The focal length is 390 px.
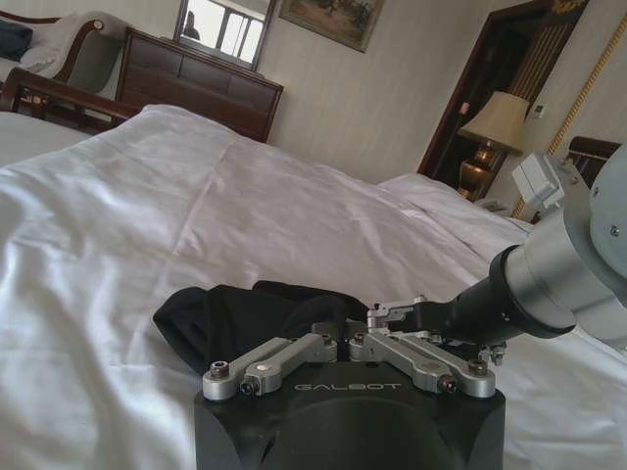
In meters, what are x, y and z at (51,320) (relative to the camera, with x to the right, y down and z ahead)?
(-0.228, 0.070, 0.331)

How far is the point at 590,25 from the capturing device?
2.31 metres

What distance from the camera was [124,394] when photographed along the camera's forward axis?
0.29m

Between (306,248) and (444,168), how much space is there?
333.9 cm

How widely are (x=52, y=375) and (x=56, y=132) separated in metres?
1.37

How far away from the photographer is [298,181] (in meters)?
1.17

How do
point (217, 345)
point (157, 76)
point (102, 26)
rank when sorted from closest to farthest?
point (217, 345) < point (102, 26) < point (157, 76)

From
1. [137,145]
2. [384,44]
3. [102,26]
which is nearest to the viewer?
[137,145]

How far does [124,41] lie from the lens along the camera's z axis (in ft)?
8.88

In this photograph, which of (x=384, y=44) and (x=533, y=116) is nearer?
(x=533, y=116)

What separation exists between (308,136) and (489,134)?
169.3 centimetres

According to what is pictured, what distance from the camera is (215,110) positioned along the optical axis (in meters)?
2.96

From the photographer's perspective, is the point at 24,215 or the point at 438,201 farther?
the point at 438,201

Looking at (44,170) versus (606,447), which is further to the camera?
(44,170)

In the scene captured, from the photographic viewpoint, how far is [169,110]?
1.49m

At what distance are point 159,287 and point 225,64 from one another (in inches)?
111.67

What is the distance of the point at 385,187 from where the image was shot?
1.92 metres

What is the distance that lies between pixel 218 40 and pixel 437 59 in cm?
194.2

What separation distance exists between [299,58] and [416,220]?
2557 mm

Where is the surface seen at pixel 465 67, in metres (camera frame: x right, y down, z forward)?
(1.383, -1.584, 3.506)

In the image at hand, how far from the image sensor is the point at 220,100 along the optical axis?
293.2 cm

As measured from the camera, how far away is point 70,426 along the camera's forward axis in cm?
25.8

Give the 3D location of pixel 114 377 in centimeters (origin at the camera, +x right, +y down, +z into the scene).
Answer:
(-15.9, 10.9, 30.3)
